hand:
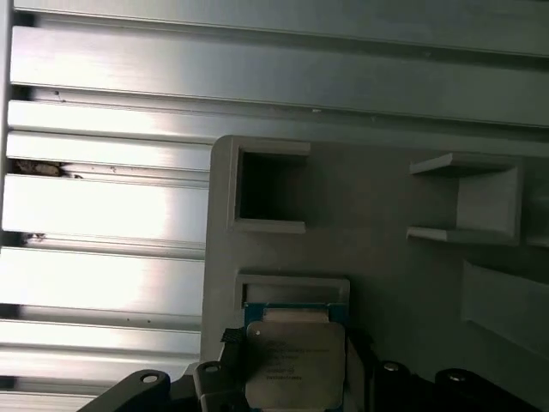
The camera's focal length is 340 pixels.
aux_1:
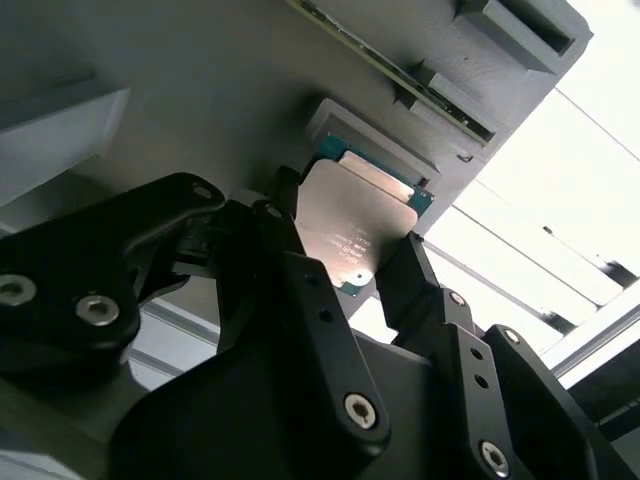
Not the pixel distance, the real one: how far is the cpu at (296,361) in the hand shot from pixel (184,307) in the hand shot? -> 7.5 centimetres
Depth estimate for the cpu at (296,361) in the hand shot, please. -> 14.0 centimetres
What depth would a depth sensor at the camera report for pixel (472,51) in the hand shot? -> 18.8 centimetres
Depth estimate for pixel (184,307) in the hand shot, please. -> 18.6 centimetres
